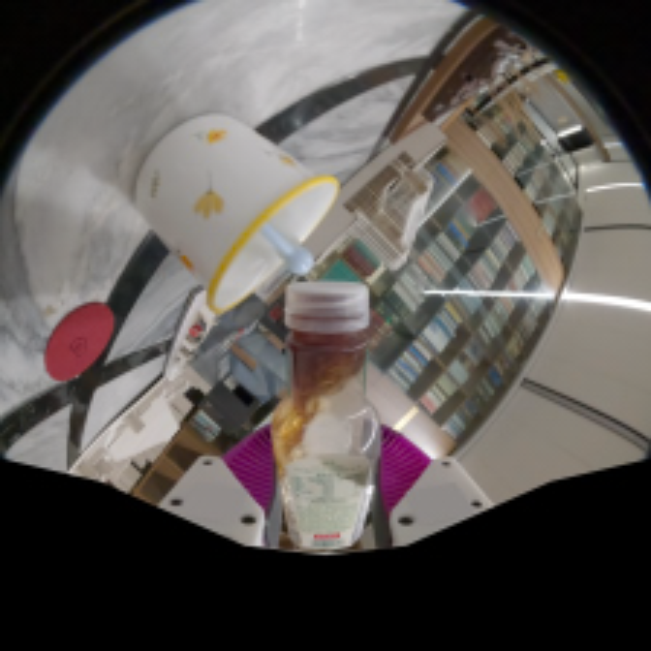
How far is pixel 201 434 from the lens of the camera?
2.137 m

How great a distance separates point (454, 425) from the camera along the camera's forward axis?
238.3cm

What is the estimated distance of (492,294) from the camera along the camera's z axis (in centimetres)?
223.1

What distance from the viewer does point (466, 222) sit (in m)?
2.114

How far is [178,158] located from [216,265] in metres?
0.062

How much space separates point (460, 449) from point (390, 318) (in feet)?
5.969

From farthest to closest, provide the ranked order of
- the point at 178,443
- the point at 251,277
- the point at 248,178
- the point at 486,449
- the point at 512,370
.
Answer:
the point at 512,370 → the point at 486,449 → the point at 178,443 → the point at 251,277 → the point at 248,178

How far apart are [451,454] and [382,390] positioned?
1342 millimetres

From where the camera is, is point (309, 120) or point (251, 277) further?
point (309, 120)

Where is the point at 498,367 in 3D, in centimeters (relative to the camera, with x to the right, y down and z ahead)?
(195.0, 48.5, 235.5)

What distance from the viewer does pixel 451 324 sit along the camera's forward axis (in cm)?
221.5

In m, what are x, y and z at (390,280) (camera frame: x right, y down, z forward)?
(0.559, -0.380, 2.115)

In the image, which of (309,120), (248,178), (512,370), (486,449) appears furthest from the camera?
(512,370)

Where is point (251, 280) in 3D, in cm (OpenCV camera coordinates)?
(-4.9, -2.9, 16.2)

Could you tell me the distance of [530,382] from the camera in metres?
2.208

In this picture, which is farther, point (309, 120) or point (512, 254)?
point (512, 254)

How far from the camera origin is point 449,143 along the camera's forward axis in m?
2.002

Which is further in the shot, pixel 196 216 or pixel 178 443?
pixel 178 443

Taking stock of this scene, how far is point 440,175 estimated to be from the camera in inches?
80.66

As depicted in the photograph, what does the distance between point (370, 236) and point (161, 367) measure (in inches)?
23.04

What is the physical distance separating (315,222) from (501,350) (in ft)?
9.665

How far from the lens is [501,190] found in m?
2.092

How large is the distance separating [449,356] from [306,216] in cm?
245.0
